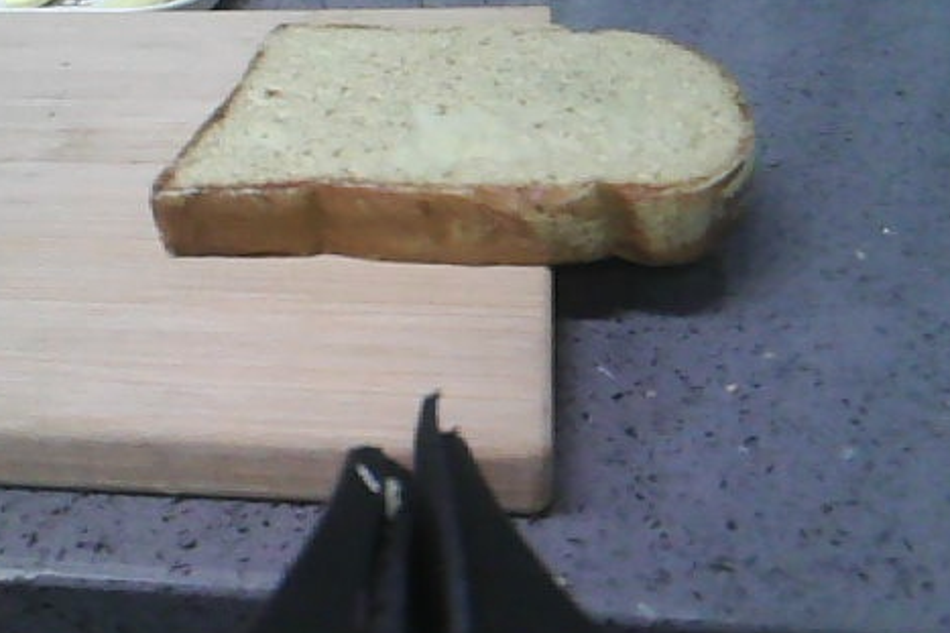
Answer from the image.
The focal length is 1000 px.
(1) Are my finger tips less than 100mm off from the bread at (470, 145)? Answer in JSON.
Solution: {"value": false}
